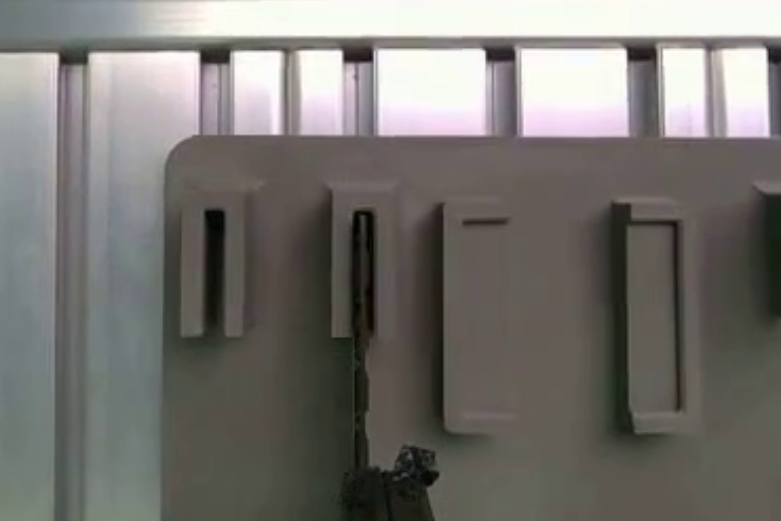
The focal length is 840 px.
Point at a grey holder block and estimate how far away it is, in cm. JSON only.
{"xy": [657, 330], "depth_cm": 21.2}
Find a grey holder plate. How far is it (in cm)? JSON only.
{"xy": [602, 372], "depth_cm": 22.0}
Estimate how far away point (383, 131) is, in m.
0.229
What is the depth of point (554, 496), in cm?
21.9
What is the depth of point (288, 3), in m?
0.233
